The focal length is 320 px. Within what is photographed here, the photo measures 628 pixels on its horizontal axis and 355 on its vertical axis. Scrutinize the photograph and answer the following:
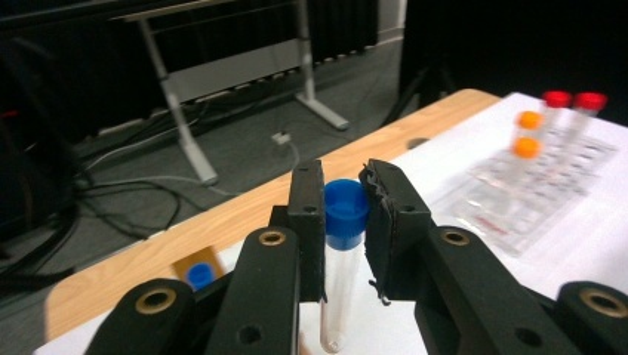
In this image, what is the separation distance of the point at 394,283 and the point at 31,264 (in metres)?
1.531

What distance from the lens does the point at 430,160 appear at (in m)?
0.478

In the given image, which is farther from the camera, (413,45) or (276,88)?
(276,88)

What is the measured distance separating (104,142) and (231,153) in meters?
0.779

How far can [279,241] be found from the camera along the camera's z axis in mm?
71

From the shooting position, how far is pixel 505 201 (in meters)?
0.329

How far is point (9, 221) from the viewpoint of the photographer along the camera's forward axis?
44.69 inches

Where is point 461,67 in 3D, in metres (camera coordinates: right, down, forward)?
(0.659, -0.497, 1.433)

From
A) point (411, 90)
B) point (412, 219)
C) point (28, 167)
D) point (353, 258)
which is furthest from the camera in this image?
point (411, 90)

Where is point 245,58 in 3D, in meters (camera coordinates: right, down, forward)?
(-0.354, -0.617, 1.652)

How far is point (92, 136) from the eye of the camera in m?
1.844

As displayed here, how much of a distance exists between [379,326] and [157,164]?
5.164ft

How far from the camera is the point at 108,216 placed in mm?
1353

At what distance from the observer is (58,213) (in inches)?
53.48

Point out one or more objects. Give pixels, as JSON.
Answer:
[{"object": "clear test tube", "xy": [336, 295]}]

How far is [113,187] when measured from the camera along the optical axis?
4.936 ft

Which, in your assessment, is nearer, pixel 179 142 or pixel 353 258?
pixel 353 258

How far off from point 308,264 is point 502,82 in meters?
1.393
